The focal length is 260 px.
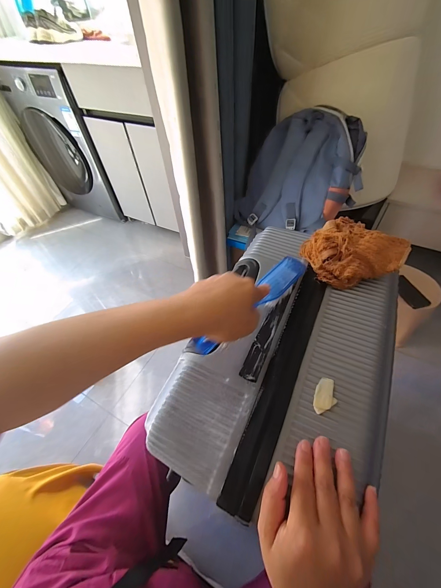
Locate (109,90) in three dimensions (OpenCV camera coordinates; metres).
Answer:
(-0.568, -1.042, 1.316)

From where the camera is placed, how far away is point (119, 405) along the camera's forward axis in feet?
3.286

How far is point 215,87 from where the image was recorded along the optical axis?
1.901 ft

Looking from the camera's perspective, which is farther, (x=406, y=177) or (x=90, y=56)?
(x=90, y=56)

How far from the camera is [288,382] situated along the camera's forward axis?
1.060ft

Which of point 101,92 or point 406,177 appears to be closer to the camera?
point 406,177

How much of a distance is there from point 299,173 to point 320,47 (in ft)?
1.389

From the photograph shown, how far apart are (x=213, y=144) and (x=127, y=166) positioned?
0.959 meters

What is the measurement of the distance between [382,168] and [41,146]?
175.9cm

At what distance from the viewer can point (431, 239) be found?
111.3 cm

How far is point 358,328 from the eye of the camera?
365 mm

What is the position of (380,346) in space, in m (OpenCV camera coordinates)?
(0.218, 0.071, 0.348)

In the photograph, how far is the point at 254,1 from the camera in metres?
0.656

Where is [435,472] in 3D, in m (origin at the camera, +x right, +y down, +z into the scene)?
(0.751, 0.625, 0.896)

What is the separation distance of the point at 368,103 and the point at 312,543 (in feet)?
3.899

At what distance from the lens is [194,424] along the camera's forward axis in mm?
295

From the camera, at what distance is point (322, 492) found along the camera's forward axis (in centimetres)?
23.8

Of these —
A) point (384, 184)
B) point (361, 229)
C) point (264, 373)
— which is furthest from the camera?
point (384, 184)

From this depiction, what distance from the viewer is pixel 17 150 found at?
1.415 metres

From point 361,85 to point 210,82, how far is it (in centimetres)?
60.4

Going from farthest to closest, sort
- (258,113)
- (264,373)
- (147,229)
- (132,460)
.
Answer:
(147,229) → (258,113) → (132,460) → (264,373)

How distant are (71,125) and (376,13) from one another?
4.222 feet

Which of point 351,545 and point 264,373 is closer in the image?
point 351,545
